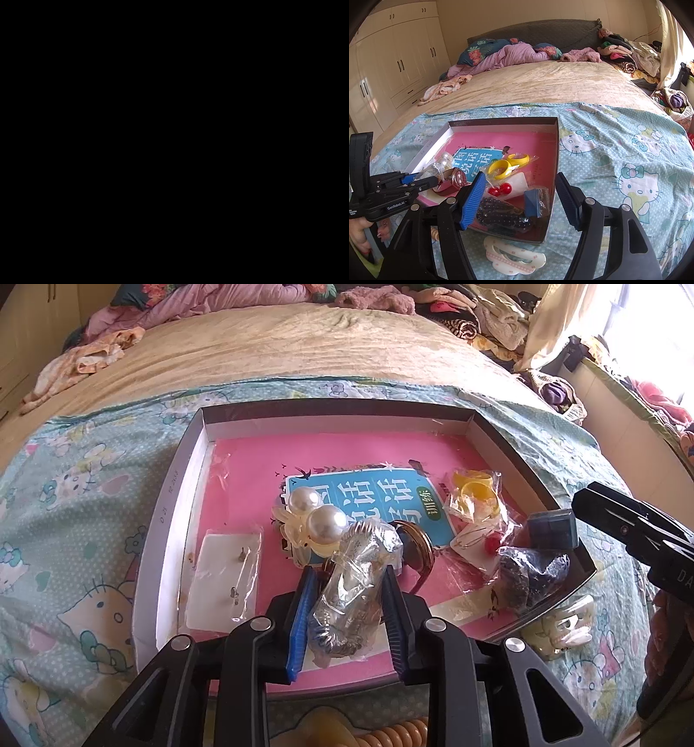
please estimate depth for the small blue box at (x=532, y=202)
Measure in cm. No need to be exact. Reply in plain English. The z-distance from the camera to the small blue box at (x=532, y=202) is 12 centimetres.
From this vantage point, how far off is the rose-gold watch at (x=456, y=179)? Measure in cm. No need to be exact. Reply in plain English. In this image, the depth of the rose-gold watch at (x=456, y=179) is roughly 19 centimetres.
Distance of point (x=460, y=97) from the lens? Measure in cm. No need to be exact. Reply in plain English. Point (x=460, y=97) is at a depth of 66 centimetres.
Say the depth of the cartoon-cat sheet at (x=629, y=164). Measure in cm. No need to be exact. Reply in plain English. The distance from the camera to the cartoon-cat sheet at (x=629, y=164) is 16 centimetres.
Does point (x=624, y=78) appear closer to the camera than point (x=608, y=136) in this picture? Answer yes or no. no
How far would I have to move to get from the cartoon-cat sheet at (x=629, y=164) to point (x=555, y=41) in a straight line? Measure in cm. No need to be exact. Reply in plain English. Going straight from the cartoon-cat sheet at (x=629, y=164) to point (x=555, y=41) covers 186 centimetres.
Point (x=555, y=41) — depth? Measure in cm. No need to be exact. Reply in plain English. The camera is separated from point (x=555, y=41) by 137 centimetres.
Does point (x=426, y=164) appear deeper in the image than point (x=429, y=48)? Answer yes or no. no
